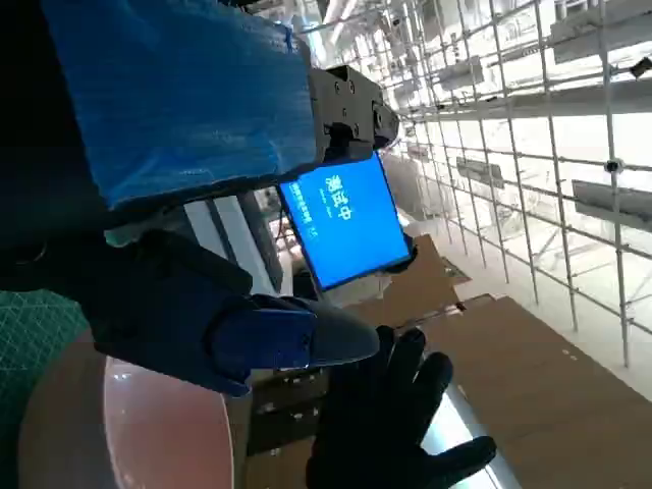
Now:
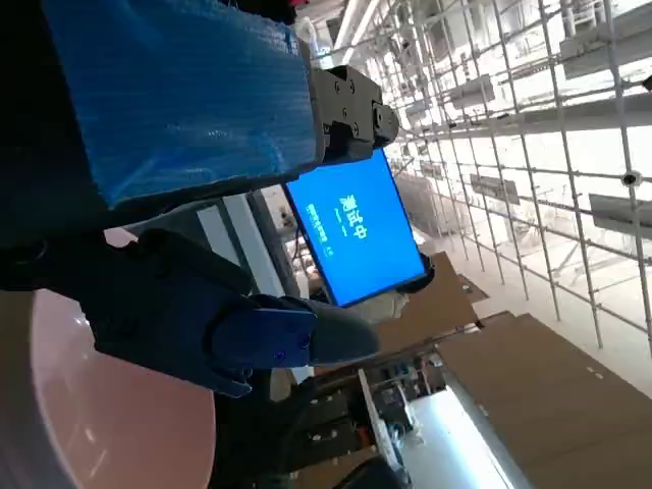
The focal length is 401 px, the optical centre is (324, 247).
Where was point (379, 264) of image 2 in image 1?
[364, 246]
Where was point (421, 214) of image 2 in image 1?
[406, 195]
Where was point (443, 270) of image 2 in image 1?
[427, 252]
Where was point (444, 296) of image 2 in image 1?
[427, 279]
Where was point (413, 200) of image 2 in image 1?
[398, 181]
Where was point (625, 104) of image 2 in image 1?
[612, 90]
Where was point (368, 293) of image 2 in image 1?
[352, 276]
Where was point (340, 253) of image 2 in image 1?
[325, 234]
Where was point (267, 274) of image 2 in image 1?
[251, 258]
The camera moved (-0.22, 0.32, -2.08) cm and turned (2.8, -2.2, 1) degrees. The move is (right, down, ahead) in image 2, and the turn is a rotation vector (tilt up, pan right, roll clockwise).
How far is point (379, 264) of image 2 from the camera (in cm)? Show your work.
Same point in image 1: (364, 246)
Lens distortion: small
Without the rotation = (364, 246) rotated by (-2.8, 2.2, -1) degrees = (380, 265)
Disparity in x = 380 - 379 = 1 px, too small to triangulate
Estimated depth ≈ 139.7 cm
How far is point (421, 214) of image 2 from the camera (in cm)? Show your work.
Same point in image 1: (406, 195)
Lens distortion: small
Without the rotation = (406, 195) rotated by (-2.8, 2.2, -1) degrees = (421, 213)
Disparity in y = 213 - 214 = -1 px, too small to triangulate
Estimated depth ≈ 638.9 cm
